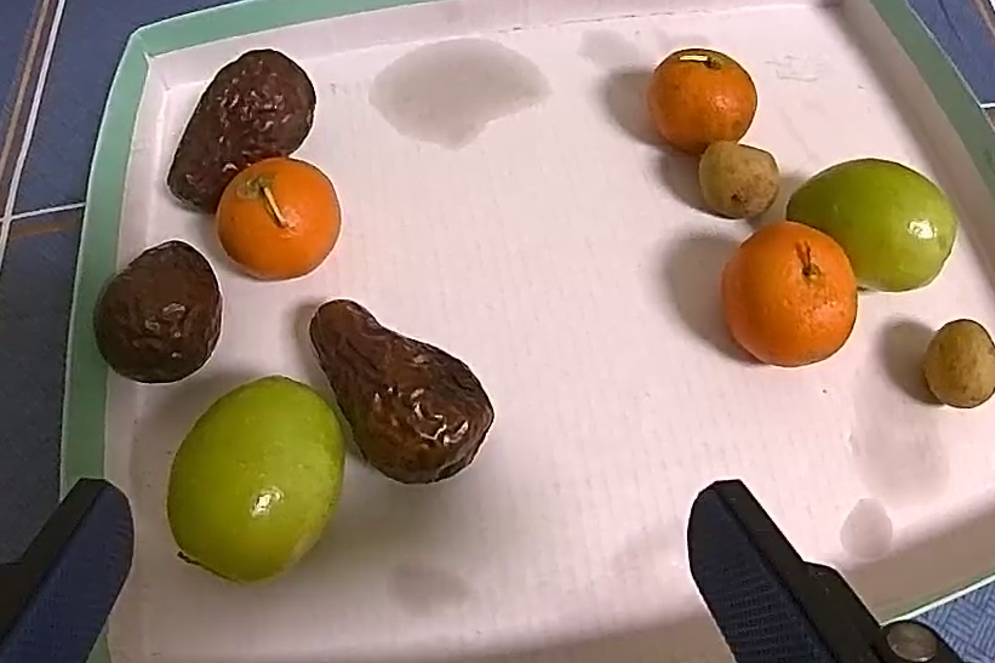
In the picture, does the path from the tray at (519, 224) to the green apple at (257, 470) go down or up? Return JSON.
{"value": "down"}

Does the width of the green apple fall short of 2cm? Return JSON.
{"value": false}

If the camera stays put, does the green apple need to go right or left to end up horizontally centred? Return JSON.
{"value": "right"}

To put the tray at (519, 224) where the green apple is, should it go right or left in the photo? Return JSON.
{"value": "left"}

